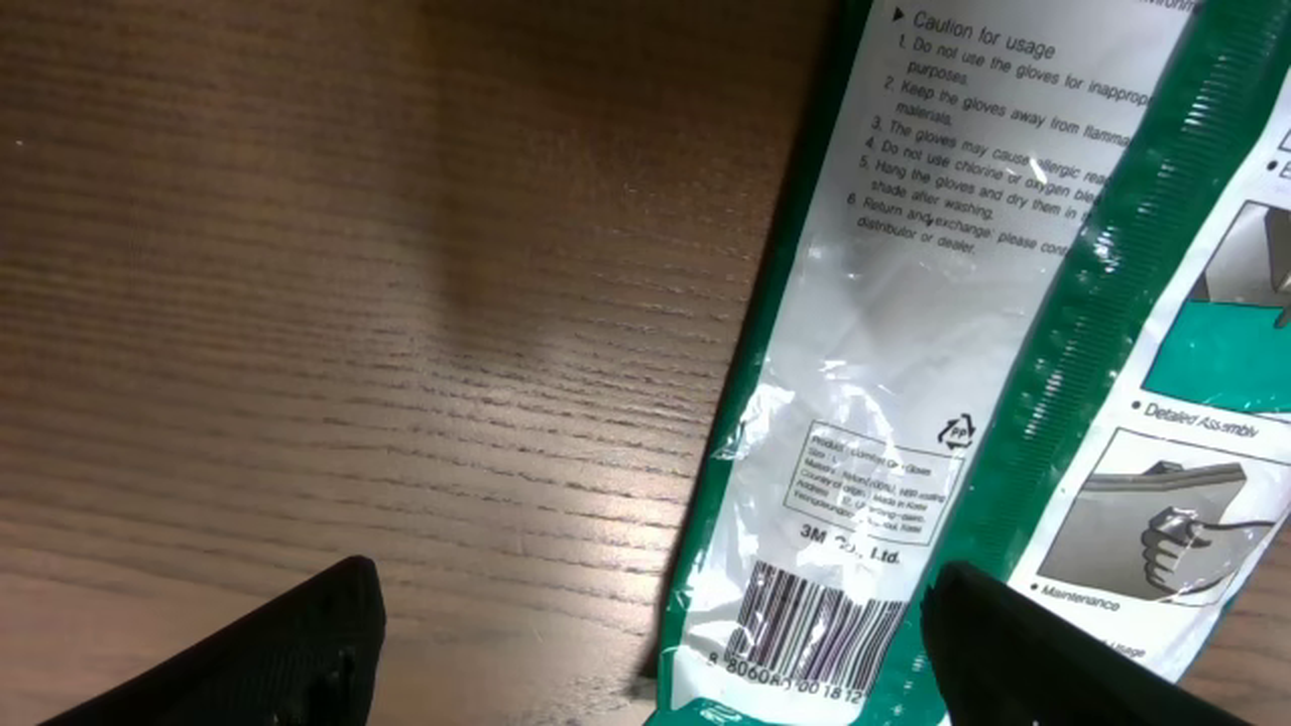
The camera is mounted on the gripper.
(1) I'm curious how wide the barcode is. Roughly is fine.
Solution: Close to 4 centimeters.
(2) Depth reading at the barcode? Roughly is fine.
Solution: Approximately 15 centimeters.
